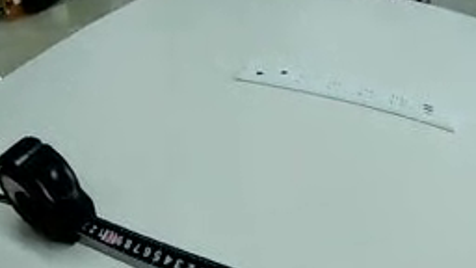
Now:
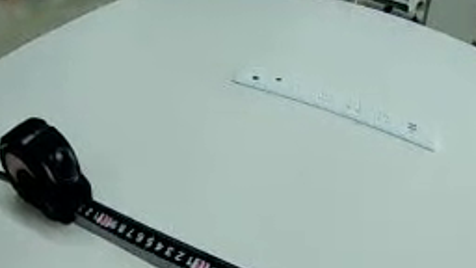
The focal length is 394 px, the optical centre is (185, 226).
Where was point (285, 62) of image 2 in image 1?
[289, 54]
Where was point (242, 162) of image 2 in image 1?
[251, 163]
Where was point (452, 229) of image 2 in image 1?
out of view
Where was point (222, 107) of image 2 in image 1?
[227, 107]
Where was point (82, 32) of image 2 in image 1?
[81, 46]
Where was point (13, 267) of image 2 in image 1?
out of view
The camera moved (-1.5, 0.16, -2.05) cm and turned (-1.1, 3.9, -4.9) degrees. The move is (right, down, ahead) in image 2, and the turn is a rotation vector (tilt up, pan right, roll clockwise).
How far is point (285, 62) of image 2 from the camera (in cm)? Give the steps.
In image 1: (289, 54)
Lens distortion: too large to triangulate
Depth ≈ 58.2 cm
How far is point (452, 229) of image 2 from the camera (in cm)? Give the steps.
In image 1: out of view, so can't triangulate
Depth ≈ 34.1 cm
